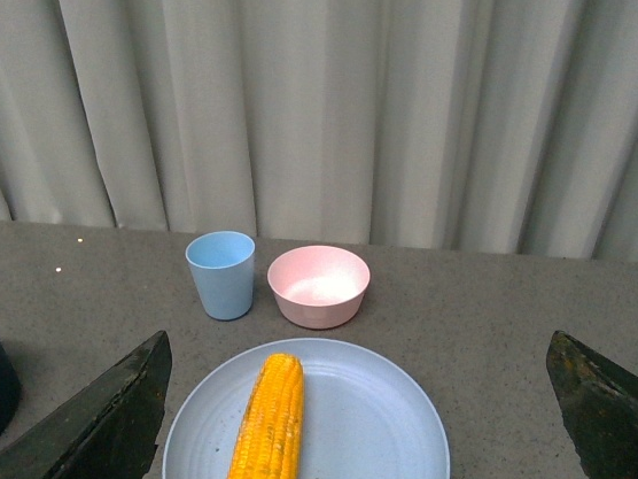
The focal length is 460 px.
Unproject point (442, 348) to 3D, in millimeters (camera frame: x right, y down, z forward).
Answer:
(133, 118, 495)

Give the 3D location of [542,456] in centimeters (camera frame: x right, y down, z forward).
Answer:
(18.9, 18.4, 38.6)

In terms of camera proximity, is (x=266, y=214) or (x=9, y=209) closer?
(x=266, y=214)

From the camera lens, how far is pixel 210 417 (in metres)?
0.400

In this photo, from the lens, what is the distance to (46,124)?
2.063 feet

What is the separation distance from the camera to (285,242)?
686mm

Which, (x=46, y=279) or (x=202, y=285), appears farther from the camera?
(x=46, y=279)

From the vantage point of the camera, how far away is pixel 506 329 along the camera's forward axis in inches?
20.57

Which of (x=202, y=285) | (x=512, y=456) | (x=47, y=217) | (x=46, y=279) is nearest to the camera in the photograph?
(x=512, y=456)

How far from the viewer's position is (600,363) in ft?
0.282

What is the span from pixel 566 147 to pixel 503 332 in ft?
0.907

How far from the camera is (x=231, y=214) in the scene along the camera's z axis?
2.243 feet

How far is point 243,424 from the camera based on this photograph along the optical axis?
0.360 m

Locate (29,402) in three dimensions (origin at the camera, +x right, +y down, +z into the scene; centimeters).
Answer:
(-28.0, 15.7, 43.3)

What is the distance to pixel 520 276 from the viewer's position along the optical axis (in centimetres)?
61.3

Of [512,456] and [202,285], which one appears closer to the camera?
[512,456]

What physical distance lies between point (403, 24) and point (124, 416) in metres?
0.569

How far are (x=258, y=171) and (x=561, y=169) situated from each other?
16.56 inches

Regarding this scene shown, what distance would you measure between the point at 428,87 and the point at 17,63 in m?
0.526

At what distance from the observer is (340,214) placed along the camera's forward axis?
66.3 centimetres

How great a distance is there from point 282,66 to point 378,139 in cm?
16.2

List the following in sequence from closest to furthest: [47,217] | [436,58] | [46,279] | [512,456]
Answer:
1. [512,456]
2. [436,58]
3. [46,279]
4. [47,217]

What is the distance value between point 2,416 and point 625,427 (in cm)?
48.6
